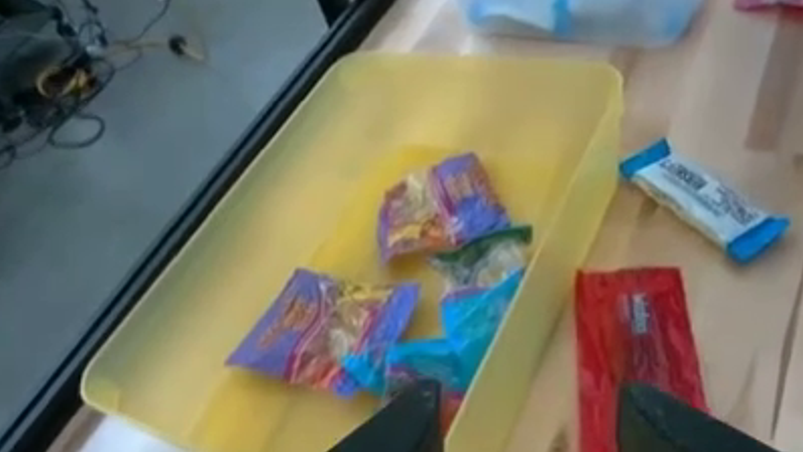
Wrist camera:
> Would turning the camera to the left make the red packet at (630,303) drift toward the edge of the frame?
yes
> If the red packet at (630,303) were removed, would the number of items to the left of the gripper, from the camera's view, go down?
no
